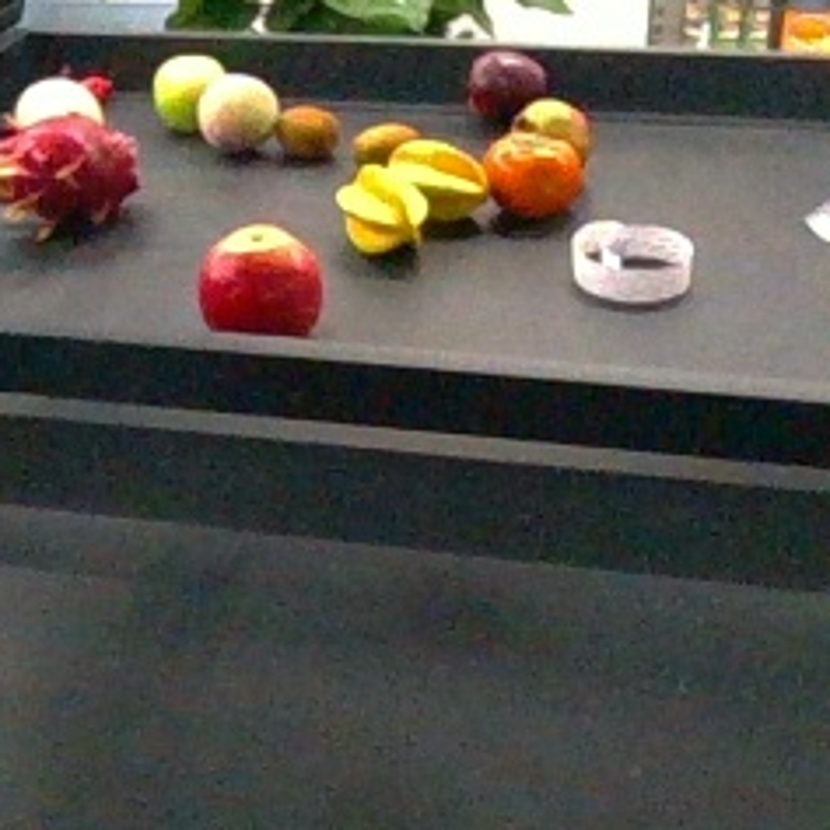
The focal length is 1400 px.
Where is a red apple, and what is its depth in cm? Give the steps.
Pixel: (260, 271)
Endpoints: (201, 280), (320, 280)
Size in the image = 320 - 201 = 119 px
True size ≈ 9.0 cm
Distance = focal length * true size / size in the image = 1400 * 9.0 / 119 = 105.9 cm
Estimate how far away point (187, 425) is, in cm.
84.3
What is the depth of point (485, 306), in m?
1.145
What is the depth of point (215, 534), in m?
0.859
